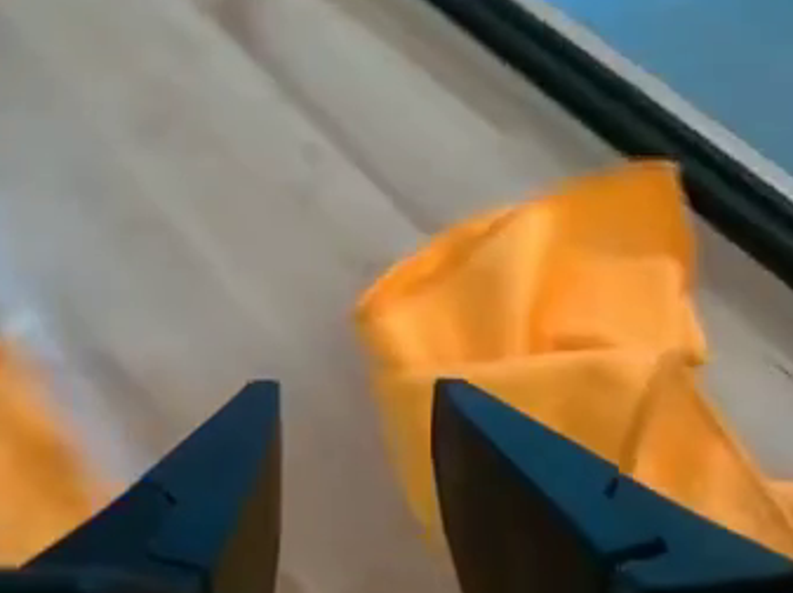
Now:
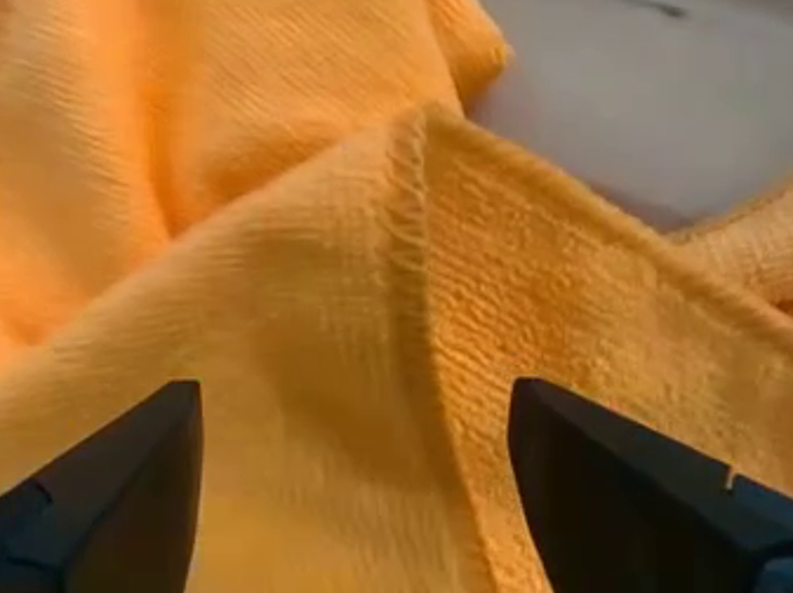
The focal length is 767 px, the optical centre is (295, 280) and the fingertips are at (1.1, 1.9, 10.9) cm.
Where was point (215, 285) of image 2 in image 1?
[560, 378]
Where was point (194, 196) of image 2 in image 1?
[546, 341]
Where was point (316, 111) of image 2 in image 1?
[617, 334]
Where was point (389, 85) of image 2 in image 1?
[653, 337]
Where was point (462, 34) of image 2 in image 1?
[691, 340]
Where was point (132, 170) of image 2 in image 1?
[521, 320]
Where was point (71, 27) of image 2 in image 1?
[518, 253]
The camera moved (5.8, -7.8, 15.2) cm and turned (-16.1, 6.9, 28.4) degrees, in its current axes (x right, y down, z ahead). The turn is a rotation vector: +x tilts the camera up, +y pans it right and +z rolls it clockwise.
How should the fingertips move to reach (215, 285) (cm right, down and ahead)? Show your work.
In image 1: (560, 378)
Lens distortion: small
Without the rotation = (560, 378) rotated by (16.1, -6.9, -28.4) degrees = (430, 55)
Disparity in y = 55 − 285 = -230 px
Pixels from centre = 55 − 280 = -225 px
Depth = (focal length × move down − pixels from centre × move ahead) / disparity = (767 × (-7.8) − (-225) × 15.2) / (-230) = (-5982.6 − (-3420)) / (-230) = -2562.6 / (-230) = 11.1 cm
Right of the camera = (x − centre x) × depth / focal length = (215 − 295) × 11.1 / 767 = -1.2 cm
Down from the camera = (y − centre y) × depth / focal length = (285 − 280) × 11.1 / 767 = 0.1 cm
Offset = (right, down, depth) − fingertips = (-1.2, 0.1, 11.1) − (1.1, 1.9, 10.9) = (-2.3, -1.8, 0.2) cm
Between the fingers? maybe
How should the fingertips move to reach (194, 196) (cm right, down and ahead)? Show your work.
In image 1: (546, 341)
Lens distortion: small
Without the rotation = (546, 341) rotated by (16.1, -6.9, -28.4) degrees = (403, 27)
Disparity in x = 403 − 194 = 209 px
Pixels from centre = 403 − 295 = 108 px
Depth = (focal length × move right − pixels from centre × move ahead) / disparity = (767 × 5.8 − 108 × 15.2) / 209 = (4448.6 − 1641.6) / 209 = 2807 / 209 = 13.4 cm
Right of the camera = (x − centre x) × depth / focal length = (194 − 295) × 13.4 / 767 = -1.8 cm
Down from the camera = (y − centre y) × depth / focal length = (196 − 280) × 13.4 / 767 = -1.5 cm
Offset = (right, down, depth) − fingertips = (-1.8, -1.5, 13.4) − (1.1, 1.9, 10.9) = (-2.9, -3.4, 2.5) cm
Between the fingers? no
